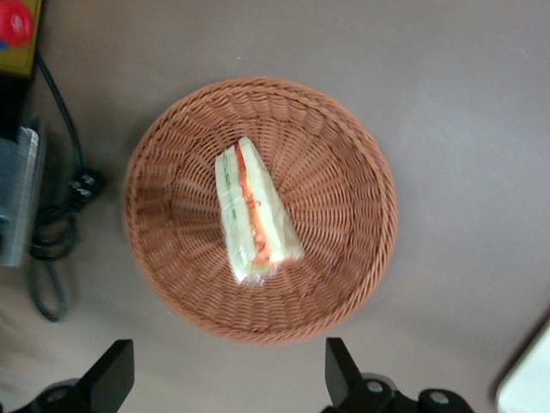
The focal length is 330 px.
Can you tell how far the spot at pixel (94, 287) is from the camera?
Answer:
44.3cm
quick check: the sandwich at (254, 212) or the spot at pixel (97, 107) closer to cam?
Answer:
The sandwich at (254, 212)
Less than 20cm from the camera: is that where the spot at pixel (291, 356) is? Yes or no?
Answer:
No
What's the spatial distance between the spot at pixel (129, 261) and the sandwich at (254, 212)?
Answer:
22.0cm
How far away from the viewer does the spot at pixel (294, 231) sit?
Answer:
37.5cm
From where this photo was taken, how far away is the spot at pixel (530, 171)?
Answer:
37.1cm
